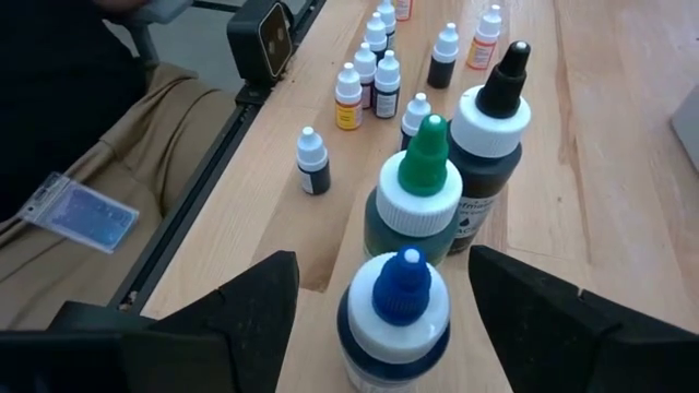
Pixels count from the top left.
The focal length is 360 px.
what depth is the spot at [619, 231] at
Use centimetres. A rough figure will do. Spell it out.
Twenty-one centimetres
what depth is the spot at [541, 76] at
Use centimetres. A rough figure will do. Spell it out.
Twenty-nine centimetres
what depth is the spot at [483, 111] at
Use centimetres. A rough figure will do. Spell it out.
Thirteen centimetres
